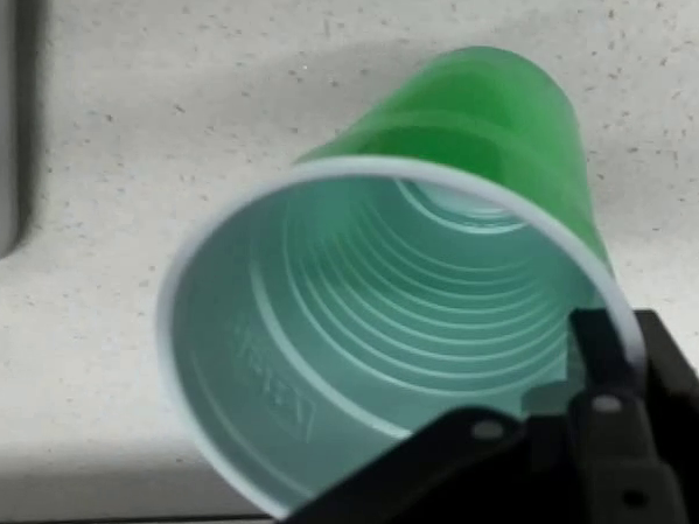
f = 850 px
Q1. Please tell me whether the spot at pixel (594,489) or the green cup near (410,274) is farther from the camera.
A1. the green cup near (410,274)

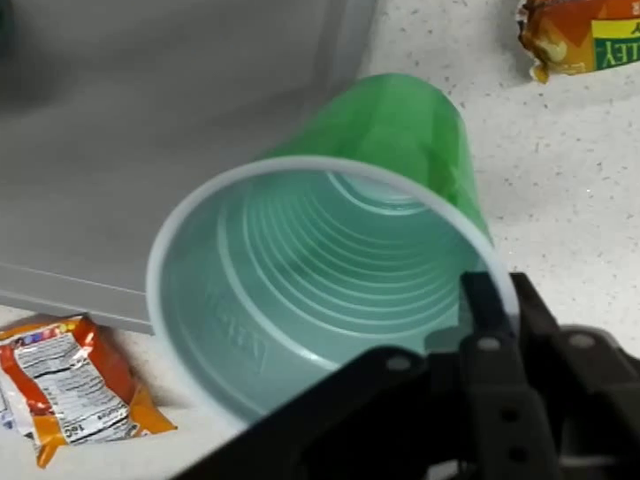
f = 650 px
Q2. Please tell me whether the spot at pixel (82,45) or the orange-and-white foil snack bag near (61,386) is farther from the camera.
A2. the orange-and-white foil snack bag near (61,386)

